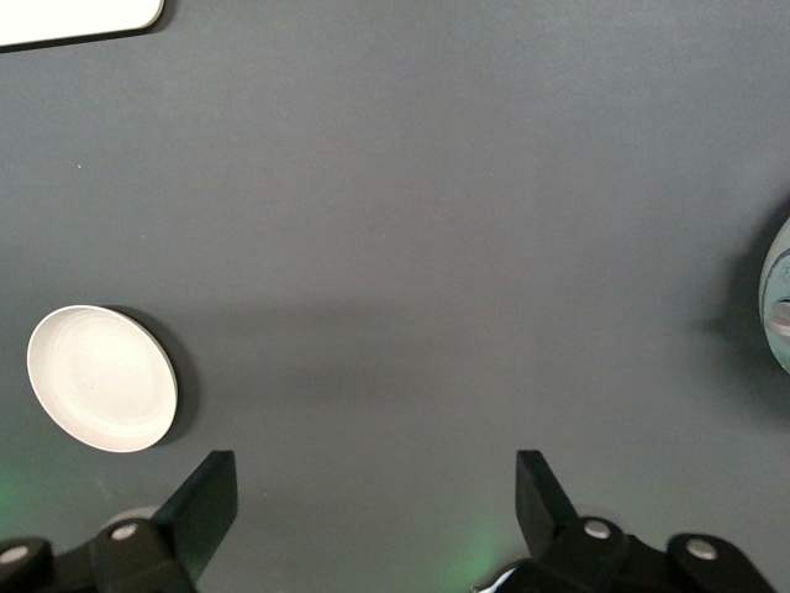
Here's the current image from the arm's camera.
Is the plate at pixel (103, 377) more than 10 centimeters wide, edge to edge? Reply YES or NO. YES.
